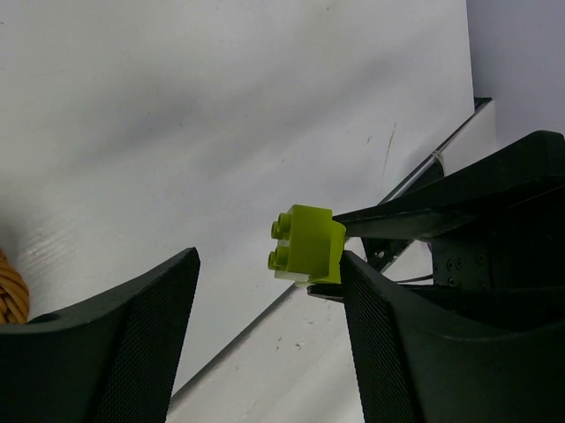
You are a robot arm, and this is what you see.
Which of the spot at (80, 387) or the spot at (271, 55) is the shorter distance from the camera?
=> The spot at (80, 387).
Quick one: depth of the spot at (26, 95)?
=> 21.9 cm.
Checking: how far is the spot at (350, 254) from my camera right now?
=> 14.0 cm.
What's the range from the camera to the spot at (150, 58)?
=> 25.9 cm.
